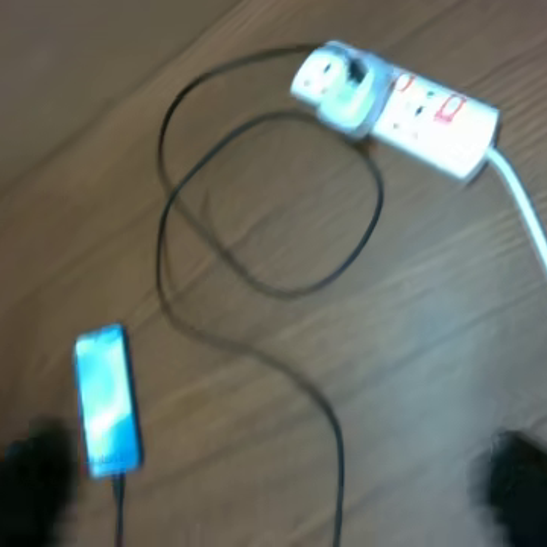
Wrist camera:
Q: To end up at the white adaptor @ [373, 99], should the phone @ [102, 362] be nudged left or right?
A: right
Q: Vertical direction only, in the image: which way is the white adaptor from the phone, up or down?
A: up
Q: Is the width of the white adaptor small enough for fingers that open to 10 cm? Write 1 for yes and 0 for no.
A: 1
